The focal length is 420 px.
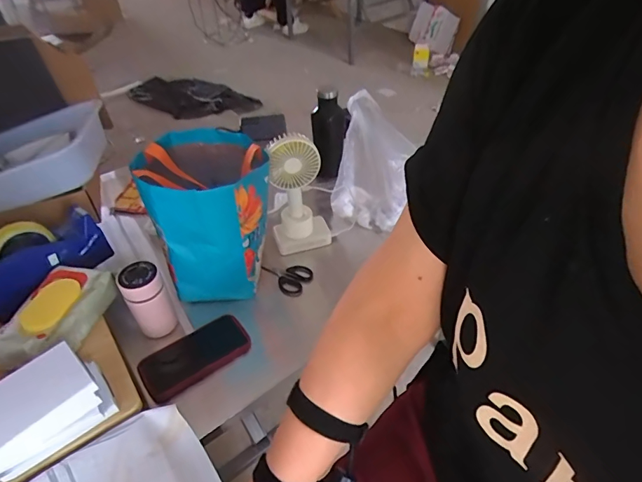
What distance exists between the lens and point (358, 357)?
0.373 m

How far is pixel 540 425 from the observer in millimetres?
254

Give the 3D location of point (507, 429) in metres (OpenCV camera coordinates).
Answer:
(0.126, 0.127, 0.283)

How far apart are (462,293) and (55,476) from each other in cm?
54.2

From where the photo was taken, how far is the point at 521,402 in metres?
0.262

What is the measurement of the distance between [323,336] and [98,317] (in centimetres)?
48.4

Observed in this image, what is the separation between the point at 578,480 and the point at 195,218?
1.859 ft

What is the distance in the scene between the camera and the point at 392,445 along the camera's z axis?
19.20 inches

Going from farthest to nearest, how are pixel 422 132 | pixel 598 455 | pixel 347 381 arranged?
pixel 422 132, pixel 347 381, pixel 598 455

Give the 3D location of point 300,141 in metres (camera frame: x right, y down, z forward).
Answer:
(-0.036, -0.174, 0.735)

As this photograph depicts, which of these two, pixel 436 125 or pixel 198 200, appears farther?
pixel 198 200

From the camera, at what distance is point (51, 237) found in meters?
0.724

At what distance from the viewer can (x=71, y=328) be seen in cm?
62.9

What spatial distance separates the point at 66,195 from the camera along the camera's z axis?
0.826 m

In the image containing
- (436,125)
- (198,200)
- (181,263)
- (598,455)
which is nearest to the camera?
(598,455)

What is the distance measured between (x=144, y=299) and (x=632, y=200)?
2.089 ft

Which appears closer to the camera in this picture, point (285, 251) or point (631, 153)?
point (631, 153)

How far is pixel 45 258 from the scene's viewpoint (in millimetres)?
713

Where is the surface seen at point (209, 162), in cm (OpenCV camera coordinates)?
(-22.3, -15.7, 83.5)

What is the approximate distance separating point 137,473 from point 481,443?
42.2cm

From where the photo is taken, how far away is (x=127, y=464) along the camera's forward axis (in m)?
0.527

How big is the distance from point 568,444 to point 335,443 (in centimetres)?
20.6

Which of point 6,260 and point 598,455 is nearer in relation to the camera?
point 598,455
